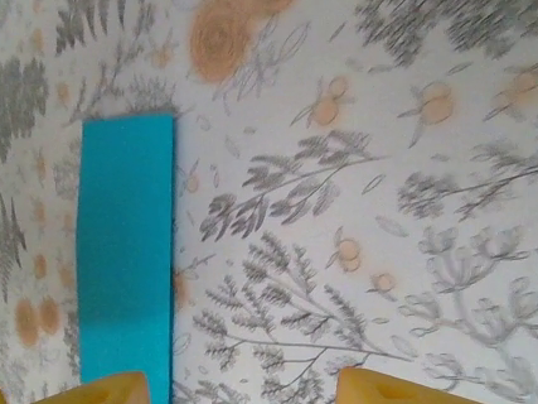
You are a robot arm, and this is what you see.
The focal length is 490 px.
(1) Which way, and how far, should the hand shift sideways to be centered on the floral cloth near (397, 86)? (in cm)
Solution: 6.3 centimetres right.
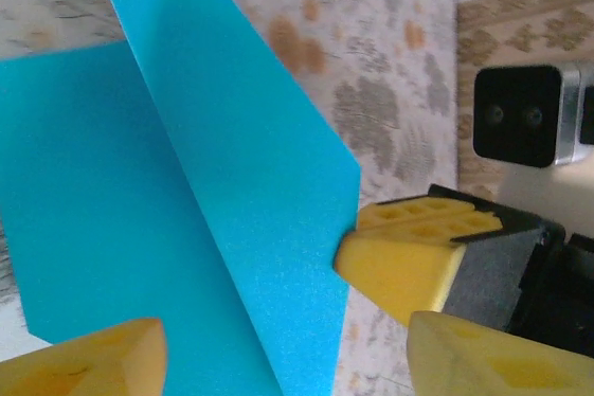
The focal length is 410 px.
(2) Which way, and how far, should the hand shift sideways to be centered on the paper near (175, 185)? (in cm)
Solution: 4.1 centimetres left.
